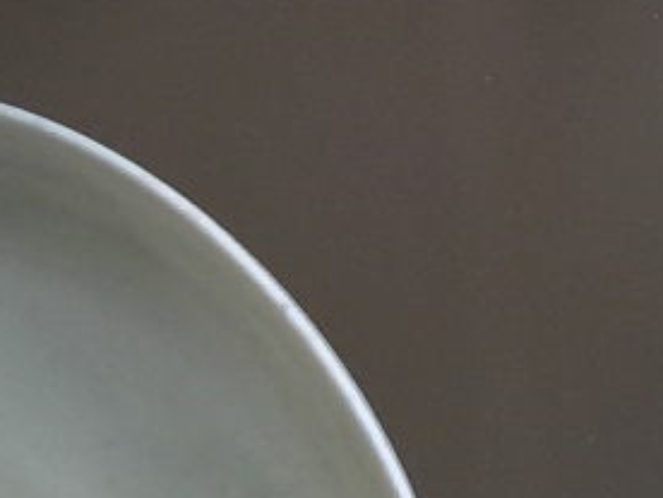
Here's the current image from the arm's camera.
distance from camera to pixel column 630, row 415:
391mm
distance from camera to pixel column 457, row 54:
401mm
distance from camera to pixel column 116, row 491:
196mm
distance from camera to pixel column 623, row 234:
387mm
